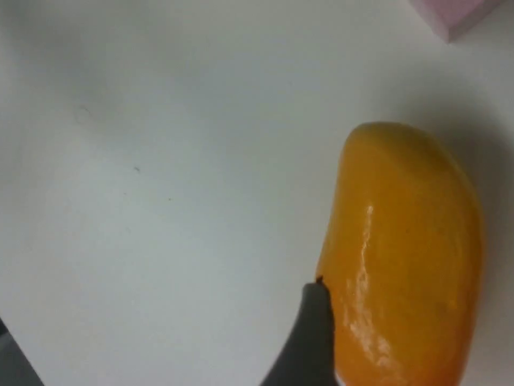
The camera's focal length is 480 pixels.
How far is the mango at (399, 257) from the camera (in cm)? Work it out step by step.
Actual size ≈ 5.8 cm
Opposite edges: (322, 248), (482, 267)
Apparent size = √((482 − 322)² + (267 − 248)²) = 161 px
Depth = focal length × actual size ÷ apparent size = 480 × 5.8 ÷ 161 = 17.3 cm
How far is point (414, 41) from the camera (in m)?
0.236
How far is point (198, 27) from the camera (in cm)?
27.1
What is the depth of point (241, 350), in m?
0.274
